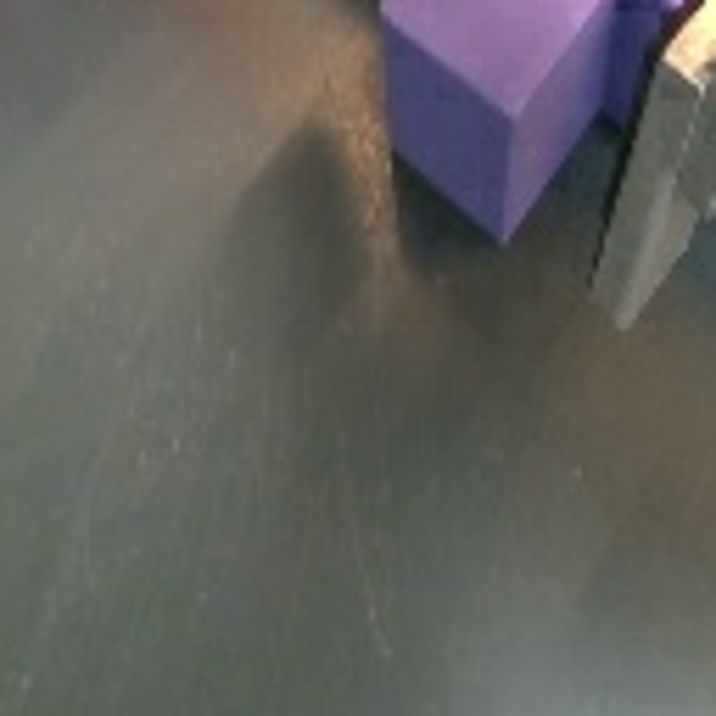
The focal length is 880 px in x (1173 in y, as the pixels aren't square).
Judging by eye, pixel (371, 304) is 16.8 centimeters from the camera.
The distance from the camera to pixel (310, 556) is 15.1 centimeters.
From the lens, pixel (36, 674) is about 14.7 centimeters away.
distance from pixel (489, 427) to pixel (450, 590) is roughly 2.3 centimeters
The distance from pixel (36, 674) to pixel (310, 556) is 4.6 centimeters.
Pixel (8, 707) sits 14.5 centimeters from the camera.
